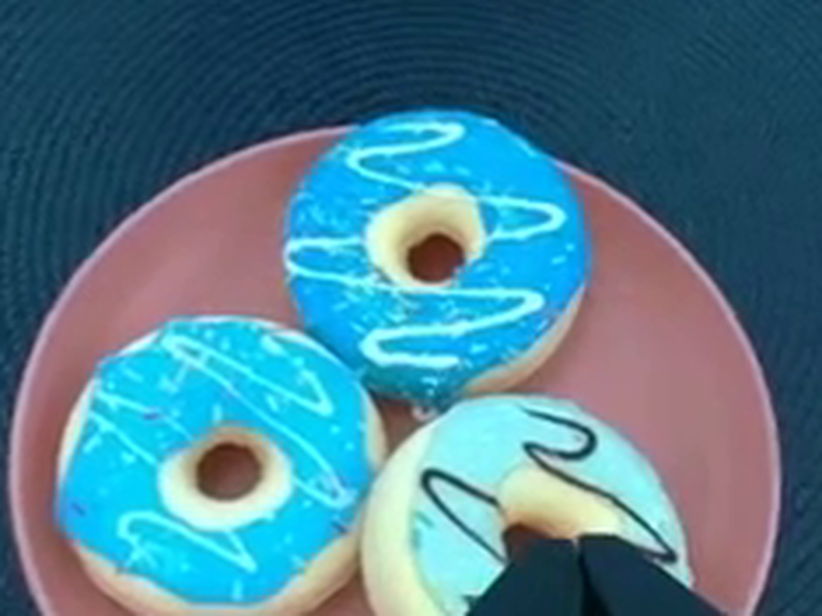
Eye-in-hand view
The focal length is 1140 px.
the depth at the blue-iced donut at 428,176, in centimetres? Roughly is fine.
32 centimetres.
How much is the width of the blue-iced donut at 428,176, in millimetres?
84 millimetres.
